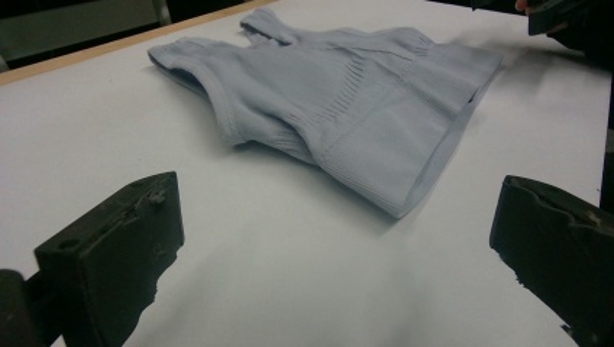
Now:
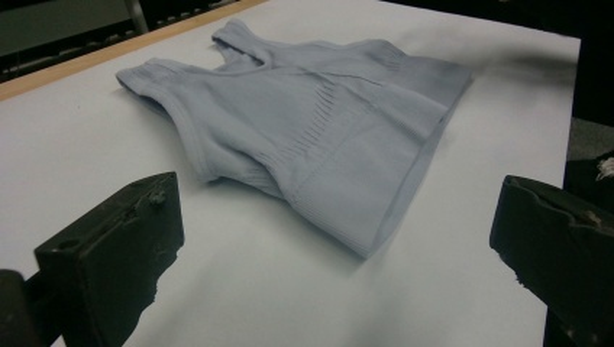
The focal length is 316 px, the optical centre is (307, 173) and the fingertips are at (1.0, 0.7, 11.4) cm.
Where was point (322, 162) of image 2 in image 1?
[352, 128]
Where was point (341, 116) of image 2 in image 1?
[370, 88]
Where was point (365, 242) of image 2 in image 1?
[397, 202]
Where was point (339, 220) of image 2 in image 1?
[370, 180]
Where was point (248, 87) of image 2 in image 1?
[278, 59]
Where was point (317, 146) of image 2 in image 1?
[347, 114]
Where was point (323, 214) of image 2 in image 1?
[354, 173]
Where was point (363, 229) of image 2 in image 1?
[394, 191]
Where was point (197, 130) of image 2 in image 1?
[227, 94]
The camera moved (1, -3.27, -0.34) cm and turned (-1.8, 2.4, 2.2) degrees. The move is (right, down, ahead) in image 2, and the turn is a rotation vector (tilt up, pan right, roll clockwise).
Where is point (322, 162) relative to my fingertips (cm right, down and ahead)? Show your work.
Same point in image 1: (352, 128)
Lens distortion: small
With the camera's turn undone = (352, 128) rotated by (1.8, -2.4, -2.2) degrees = (337, 117)
Shift in y = 117 - 162 = -45 px
Pixels from centre = 117 - 173 = -56 px
Depth = (focal length * move down - pixels from centre * move ahead) / shift = (316 * (-3.27) - (-56) * (-0.34)) / (-45) = (-1033.32 - 19.04) / (-45) = -1052.36 / (-45) = 23.4 cm
Right of the camera = (x - centre x) * depth / focal length = (322 - 307) * 23.4 / 316 = 1.1 cm
Down from the camera = (y - centre y) * depth / focal length = (162 - 173) * 23.4 / 316 = -0.8 cm
From the fingertips = (right, down, depth) - fingertips = (1.1, -0.8, 23.4) - (1.0, 0.7, 11.4) = (0.1, -1.5, 12.0) cm
Would the fingertips close on that exact spot? no
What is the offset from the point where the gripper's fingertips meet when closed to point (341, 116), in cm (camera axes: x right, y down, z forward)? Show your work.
Same point in image 1: (370, 88)
Lens distortion: small
With the camera's turn undone = (370, 88) rotated by (1.8, -2.4, -2.2) degrees = (353, 76)
Shift in y = 76 - 116 = -40 px
Pixels from centre = 76 - 173 = -97 px
Depth = (focal length * move down - pixels from centre * move ahead) / shift = (316 * (-3.27) - (-97) * (-0.34)) / (-40) = (-1033.32 - 32.98) / (-40) = -1066.3 / (-40) = 26.7 cm
Right of the camera = (x - centre x) * depth / focal length = (341 - 307) * 26.7 / 316 = 2.9 cm
Down from the camera = (y - centre y) * depth / focal length = (116 - 173) * 26.7 / 316 = -4.8 cm
From the fingertips = (right, down, depth) - fingertips = (2.9, -4.8, 26.7) - (1.0, 0.7, 11.4) = (1.9, -5.5, 15.3) cm
Would the fingertips close on that exact spot? no
